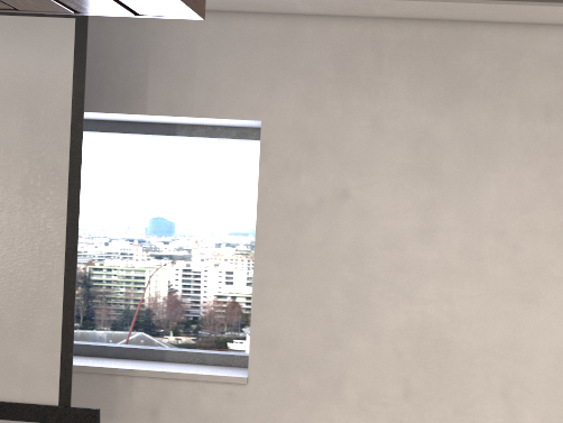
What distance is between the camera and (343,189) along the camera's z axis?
17.9ft

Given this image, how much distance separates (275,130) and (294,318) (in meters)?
1.04

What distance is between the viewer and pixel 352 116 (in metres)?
5.47

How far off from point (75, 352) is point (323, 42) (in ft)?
7.83

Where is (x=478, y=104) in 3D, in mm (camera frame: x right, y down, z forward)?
(1060, -576, 5338)

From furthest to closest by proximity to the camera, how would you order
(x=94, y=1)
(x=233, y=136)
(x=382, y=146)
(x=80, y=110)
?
(x=233, y=136)
(x=382, y=146)
(x=80, y=110)
(x=94, y=1)

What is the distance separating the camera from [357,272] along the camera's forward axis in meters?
5.44

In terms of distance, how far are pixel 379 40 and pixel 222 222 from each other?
4.75 feet

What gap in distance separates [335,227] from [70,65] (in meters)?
1.59

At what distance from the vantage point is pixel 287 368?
5494 mm

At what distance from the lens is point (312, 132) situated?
5512 millimetres

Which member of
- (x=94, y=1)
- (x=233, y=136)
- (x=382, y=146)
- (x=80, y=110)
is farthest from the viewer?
(x=233, y=136)

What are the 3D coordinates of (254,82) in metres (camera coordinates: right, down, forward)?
(-0.14, -0.71, 5.58)

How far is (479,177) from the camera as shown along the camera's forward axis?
532 centimetres

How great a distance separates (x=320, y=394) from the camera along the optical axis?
5.45 metres

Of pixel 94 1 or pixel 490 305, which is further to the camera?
pixel 490 305

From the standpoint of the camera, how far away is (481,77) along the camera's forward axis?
5.34 m

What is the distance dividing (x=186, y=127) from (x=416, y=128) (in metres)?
1.44

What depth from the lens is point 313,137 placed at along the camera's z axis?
217 inches

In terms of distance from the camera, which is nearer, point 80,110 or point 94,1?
point 94,1

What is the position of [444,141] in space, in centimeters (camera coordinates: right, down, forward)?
(88, -38, 537)

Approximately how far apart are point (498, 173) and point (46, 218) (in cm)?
235

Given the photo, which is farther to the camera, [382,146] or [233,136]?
[233,136]
